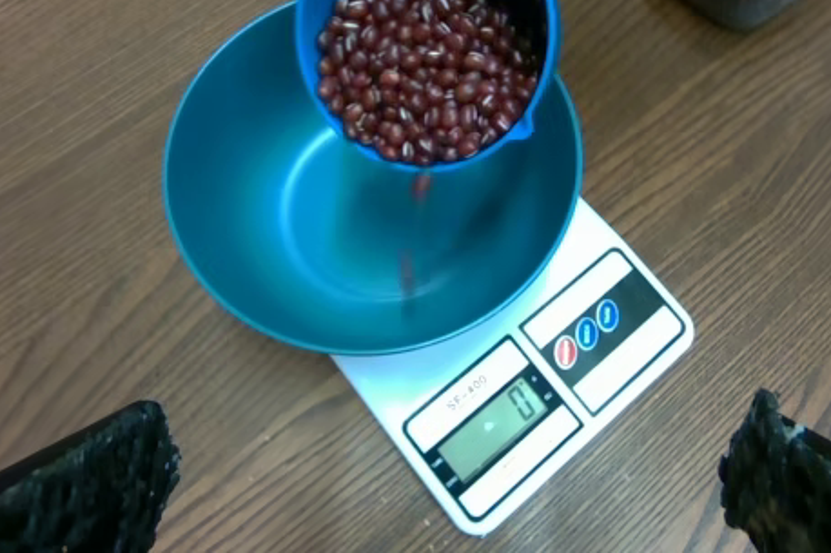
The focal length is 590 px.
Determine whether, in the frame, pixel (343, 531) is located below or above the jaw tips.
Below.
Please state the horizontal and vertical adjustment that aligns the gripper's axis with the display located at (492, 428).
Right 0.015 m / down 0.133 m.
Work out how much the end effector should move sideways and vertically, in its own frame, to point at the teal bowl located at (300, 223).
Left 0.080 m / down 0.055 m.
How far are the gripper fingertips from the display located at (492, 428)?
0.190 m.
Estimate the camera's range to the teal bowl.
0.293 m.
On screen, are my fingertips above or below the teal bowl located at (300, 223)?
Below.
